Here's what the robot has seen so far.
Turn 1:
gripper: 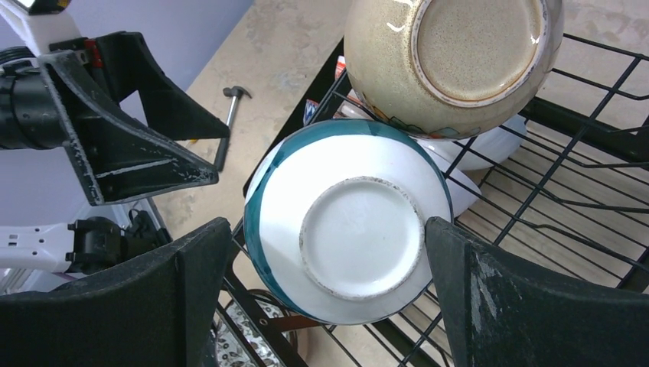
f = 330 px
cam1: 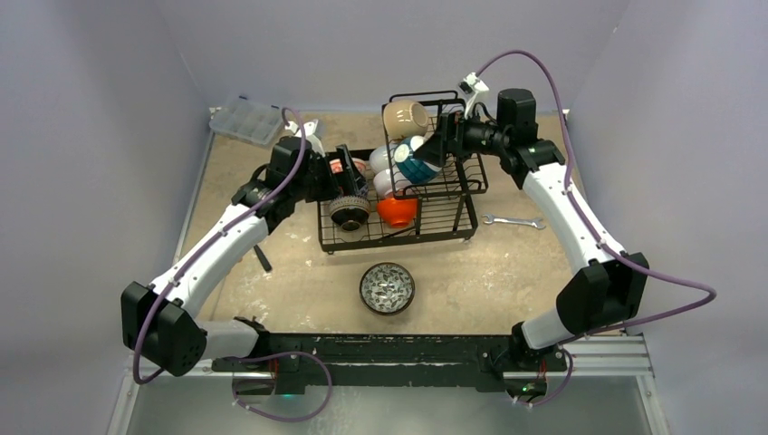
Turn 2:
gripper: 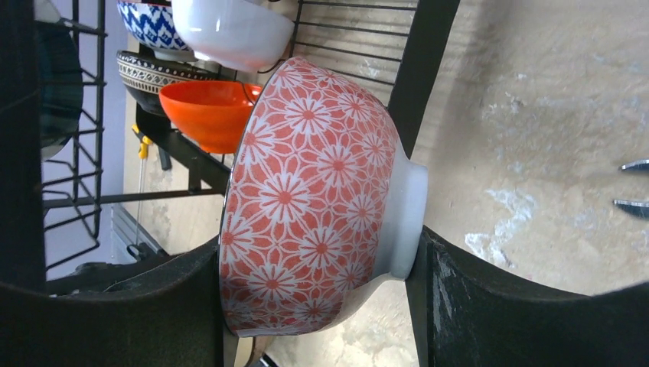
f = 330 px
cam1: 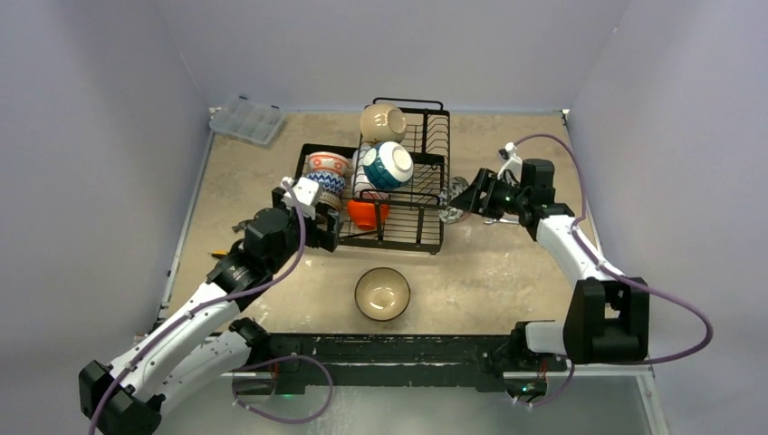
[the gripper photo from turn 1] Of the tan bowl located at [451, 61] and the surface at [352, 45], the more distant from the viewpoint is the surface at [352, 45].
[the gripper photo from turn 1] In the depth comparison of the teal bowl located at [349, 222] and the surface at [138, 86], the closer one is the teal bowl located at [349, 222].
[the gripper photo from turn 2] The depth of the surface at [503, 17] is 0.218 m.
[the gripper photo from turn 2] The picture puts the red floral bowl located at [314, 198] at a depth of 0.092 m.
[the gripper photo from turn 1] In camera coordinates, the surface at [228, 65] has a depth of 0.674 m.
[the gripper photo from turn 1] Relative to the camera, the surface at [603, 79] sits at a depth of 0.359 m.
